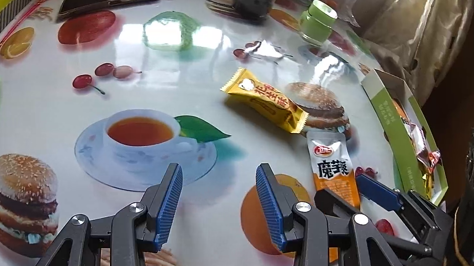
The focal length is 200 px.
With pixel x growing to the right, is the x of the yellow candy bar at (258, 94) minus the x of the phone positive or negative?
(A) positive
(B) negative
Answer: (A)
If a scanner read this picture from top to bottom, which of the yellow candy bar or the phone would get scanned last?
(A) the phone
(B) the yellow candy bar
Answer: (B)
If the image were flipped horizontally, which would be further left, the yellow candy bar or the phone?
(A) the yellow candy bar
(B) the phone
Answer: (A)
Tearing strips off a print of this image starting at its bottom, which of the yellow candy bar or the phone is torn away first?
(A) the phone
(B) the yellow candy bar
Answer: (B)
